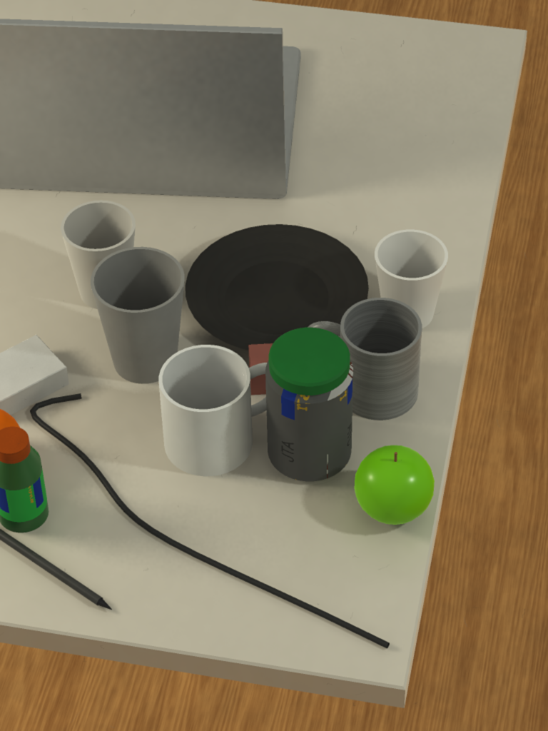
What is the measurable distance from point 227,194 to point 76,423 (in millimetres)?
330

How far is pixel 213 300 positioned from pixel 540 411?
1.17 meters

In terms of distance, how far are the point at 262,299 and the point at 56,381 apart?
0.22m

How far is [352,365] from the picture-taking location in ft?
5.62

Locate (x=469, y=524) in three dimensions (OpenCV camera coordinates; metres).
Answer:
(0.281, 0.228, 2.770)

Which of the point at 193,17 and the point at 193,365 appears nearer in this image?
the point at 193,365

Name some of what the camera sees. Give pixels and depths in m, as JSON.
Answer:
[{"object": "cup", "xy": [412, 270], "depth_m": 1.834}]

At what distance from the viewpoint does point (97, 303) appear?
1721 millimetres

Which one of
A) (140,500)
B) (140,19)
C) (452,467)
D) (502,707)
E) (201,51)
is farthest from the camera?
(452,467)

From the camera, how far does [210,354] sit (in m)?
1.70

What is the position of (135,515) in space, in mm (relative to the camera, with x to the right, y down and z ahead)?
(-120, 130, 1672)

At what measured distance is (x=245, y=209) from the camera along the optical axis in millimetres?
1946

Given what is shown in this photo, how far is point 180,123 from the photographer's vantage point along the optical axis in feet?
6.16

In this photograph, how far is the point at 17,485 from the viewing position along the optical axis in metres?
1.62

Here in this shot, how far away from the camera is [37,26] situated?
1.79 meters

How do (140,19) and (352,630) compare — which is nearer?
(352,630)

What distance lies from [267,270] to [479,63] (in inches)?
15.60

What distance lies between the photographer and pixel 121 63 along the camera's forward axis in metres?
1.82
